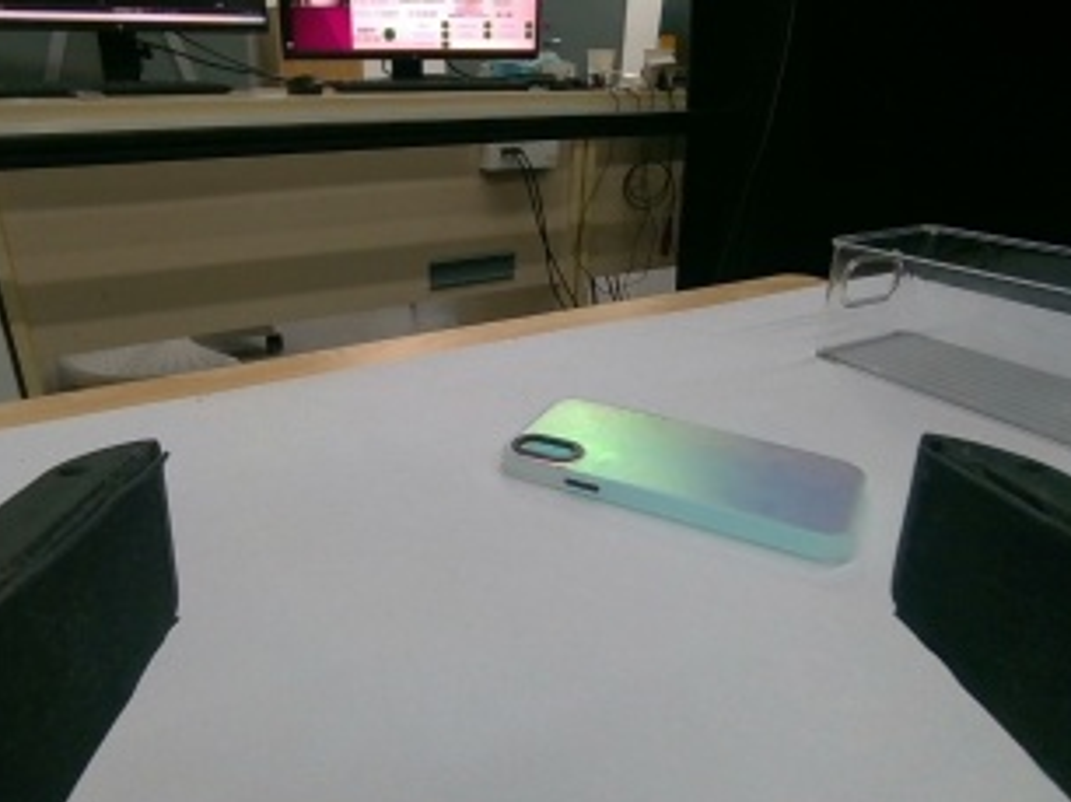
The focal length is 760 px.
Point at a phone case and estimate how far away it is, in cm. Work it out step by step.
Position in the image: (775, 495)
Edges: (529, 428), (856, 518)
Size in pixels = sqrt((856 - 529)^2 + (518 - 428)^2) = 339 px
Actual size: about 14.1 cm
Depth = focal length * actual size / size in pixels = 760 * 14.1 / 339 = 31.6 cm
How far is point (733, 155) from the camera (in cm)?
149.8
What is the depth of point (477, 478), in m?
0.34
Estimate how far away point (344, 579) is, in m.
0.27
